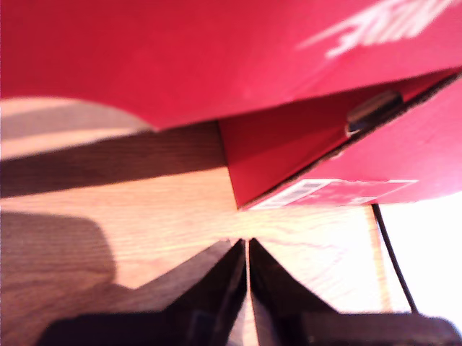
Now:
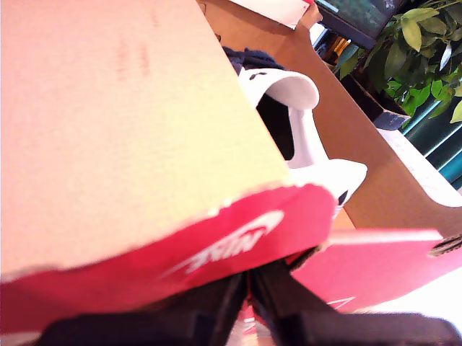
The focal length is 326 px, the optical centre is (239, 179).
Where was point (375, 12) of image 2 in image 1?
out of view
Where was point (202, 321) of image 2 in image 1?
on the gripper
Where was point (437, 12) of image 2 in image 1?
out of view
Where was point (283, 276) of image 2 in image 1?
on the gripper
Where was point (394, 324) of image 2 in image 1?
on the gripper
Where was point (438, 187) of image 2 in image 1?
out of view
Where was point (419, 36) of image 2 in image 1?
out of view
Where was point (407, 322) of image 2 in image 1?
on the gripper
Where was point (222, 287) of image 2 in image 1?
on the gripper
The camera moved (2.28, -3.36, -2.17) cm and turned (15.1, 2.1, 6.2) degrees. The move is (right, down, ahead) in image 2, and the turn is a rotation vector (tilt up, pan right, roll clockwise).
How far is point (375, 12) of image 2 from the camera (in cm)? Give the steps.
In image 1: out of view, so can't triangulate
Estimated depth ≈ 45.2 cm
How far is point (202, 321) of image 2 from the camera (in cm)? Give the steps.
In image 1: it moves with the camera, so can't triangulate
Estimated depth ≈ 6.1 cm
